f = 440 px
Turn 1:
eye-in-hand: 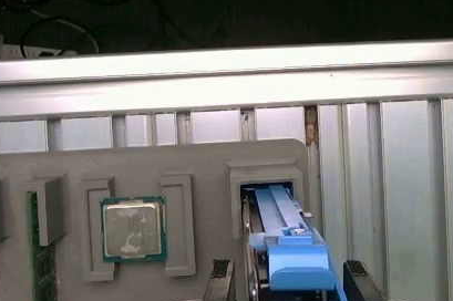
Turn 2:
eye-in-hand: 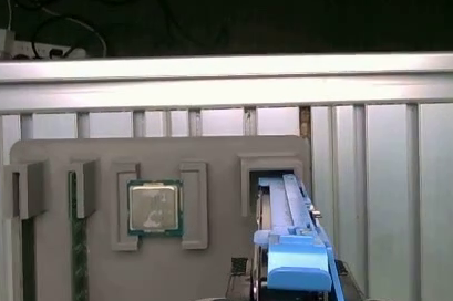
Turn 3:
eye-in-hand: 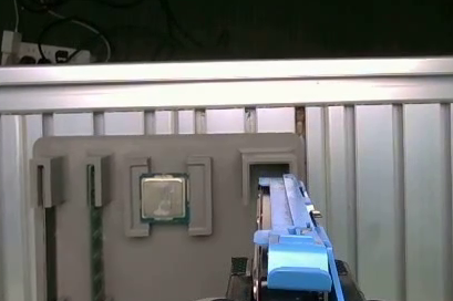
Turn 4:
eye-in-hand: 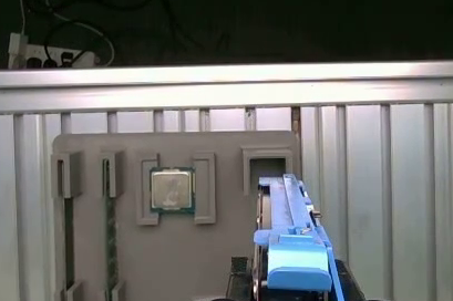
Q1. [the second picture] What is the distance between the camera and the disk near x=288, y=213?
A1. It's about 18.4 cm away.

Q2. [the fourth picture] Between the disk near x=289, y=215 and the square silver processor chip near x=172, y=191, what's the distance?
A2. Around 21.2 cm, point to point.

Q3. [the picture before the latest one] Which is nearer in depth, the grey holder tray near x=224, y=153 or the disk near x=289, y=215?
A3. the disk

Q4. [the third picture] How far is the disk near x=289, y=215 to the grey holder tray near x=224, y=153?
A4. Looks like 17.4 cm.

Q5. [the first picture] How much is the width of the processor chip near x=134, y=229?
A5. Maybe 3.7 cm.

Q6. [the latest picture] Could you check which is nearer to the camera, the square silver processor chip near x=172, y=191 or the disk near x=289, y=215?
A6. The disk is closer.

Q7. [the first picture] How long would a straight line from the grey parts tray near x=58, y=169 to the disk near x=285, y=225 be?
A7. Around 16.6 cm.

